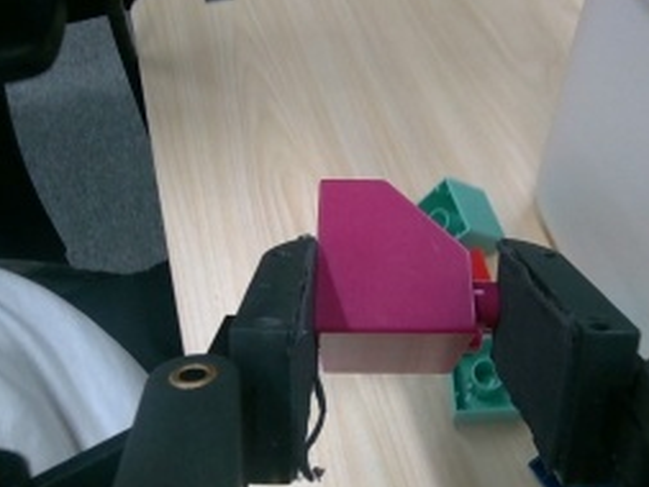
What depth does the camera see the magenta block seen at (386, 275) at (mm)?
From where the picture was taken, the magenta block seen at (386, 275) is about 100 mm away.
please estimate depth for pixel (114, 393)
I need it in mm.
The z-distance from the camera to pixel (114, 393) is 291 mm.
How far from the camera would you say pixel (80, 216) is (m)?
Along the camera's viewing axis, pixel (80, 216) is 1.108 m out.
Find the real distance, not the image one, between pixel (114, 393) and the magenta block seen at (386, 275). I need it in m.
In the real scene, pixel (114, 393) and the magenta block seen at (386, 275) are separated by 0.235 m, point to point.
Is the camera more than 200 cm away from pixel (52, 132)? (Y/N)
N.
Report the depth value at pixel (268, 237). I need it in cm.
Seen from the camera, pixel (268, 237) lies at a depth of 29.4 cm.
